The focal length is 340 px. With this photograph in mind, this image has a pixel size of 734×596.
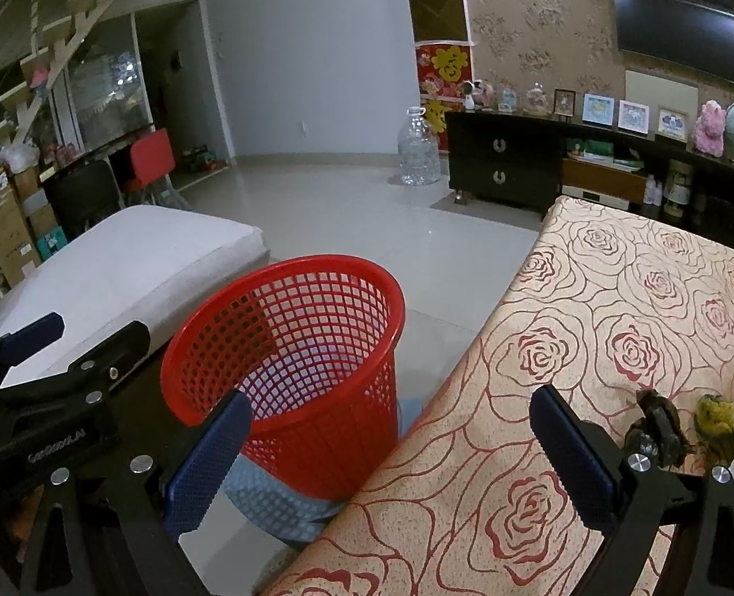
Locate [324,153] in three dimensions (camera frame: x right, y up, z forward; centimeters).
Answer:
(-33.6, 110.9, 248.1)

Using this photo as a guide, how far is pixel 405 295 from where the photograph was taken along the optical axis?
1040mm

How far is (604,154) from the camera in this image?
101.4 centimetres

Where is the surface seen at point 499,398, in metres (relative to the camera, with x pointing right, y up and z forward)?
(0.102, -0.079, 0.246)

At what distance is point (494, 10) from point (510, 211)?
3.507ft

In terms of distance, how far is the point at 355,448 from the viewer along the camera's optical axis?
25.1 cm

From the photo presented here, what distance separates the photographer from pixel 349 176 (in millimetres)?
2114

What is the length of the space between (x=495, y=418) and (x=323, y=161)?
2.592 meters

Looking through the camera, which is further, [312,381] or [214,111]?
[214,111]

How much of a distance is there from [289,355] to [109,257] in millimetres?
526

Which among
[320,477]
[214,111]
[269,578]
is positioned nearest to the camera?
[320,477]

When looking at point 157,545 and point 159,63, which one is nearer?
point 157,545

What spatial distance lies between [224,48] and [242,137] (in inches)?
39.28

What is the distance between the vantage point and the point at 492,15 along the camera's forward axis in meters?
1.188

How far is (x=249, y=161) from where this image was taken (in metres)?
3.193

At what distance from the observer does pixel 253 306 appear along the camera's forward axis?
34.8 centimetres

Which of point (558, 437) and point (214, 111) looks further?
point (214, 111)

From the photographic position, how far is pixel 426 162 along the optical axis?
5.756 feet

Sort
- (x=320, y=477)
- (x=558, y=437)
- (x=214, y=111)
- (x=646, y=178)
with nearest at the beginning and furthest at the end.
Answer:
(x=558, y=437) → (x=320, y=477) → (x=646, y=178) → (x=214, y=111)

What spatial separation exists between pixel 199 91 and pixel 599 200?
3.972 metres

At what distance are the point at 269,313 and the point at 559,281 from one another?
12.77 inches

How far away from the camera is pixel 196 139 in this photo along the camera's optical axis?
3.612 metres

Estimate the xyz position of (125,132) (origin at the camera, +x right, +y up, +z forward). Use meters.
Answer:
(-2.366, 1.580, 2.422)
